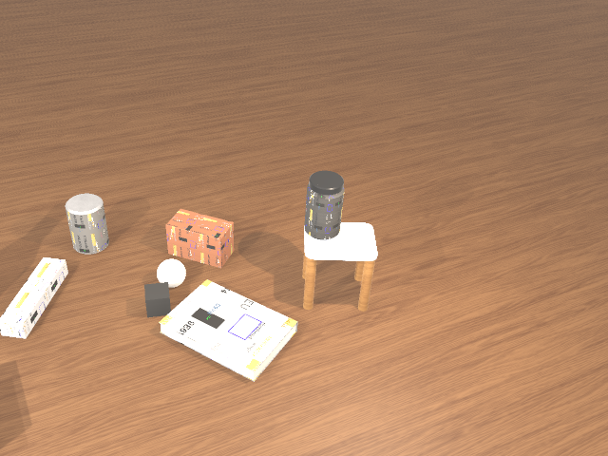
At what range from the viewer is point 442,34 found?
2.54m

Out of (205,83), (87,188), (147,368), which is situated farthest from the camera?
(205,83)

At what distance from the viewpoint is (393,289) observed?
133.2 centimetres

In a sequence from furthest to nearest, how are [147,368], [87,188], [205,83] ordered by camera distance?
[205,83] → [87,188] → [147,368]

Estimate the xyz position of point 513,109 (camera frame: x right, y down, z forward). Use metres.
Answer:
(0.658, -0.371, 2.039)

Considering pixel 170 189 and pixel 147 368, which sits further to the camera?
pixel 170 189

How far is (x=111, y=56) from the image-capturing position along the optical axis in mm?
2197

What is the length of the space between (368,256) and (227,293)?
0.927 ft

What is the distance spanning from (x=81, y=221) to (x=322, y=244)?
49.5 centimetres

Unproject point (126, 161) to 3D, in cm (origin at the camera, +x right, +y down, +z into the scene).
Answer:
(-45.5, -17.0, 166.7)

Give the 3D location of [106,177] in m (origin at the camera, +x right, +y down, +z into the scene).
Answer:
(-0.487, -0.126, 1.606)

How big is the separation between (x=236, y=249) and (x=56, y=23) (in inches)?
59.17

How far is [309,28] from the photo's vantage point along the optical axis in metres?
2.51

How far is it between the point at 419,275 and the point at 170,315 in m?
0.52

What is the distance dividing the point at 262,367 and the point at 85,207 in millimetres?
498

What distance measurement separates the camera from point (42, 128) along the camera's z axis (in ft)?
5.84

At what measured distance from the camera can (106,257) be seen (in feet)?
4.47

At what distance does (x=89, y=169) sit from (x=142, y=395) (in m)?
0.74

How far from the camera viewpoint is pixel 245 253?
1399mm

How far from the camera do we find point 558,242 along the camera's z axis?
1492mm

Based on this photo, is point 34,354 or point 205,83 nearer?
point 34,354

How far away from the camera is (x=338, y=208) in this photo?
1191mm
